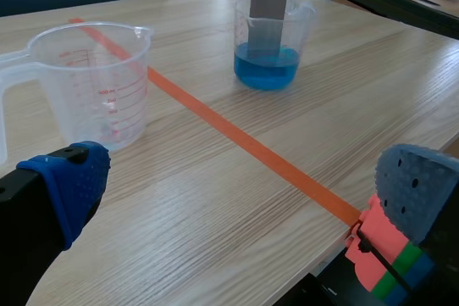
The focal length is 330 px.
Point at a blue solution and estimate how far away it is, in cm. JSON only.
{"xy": [269, 72], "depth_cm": 38.1}
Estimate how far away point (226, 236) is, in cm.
23.2
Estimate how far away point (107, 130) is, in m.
0.267
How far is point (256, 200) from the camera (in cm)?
26.0
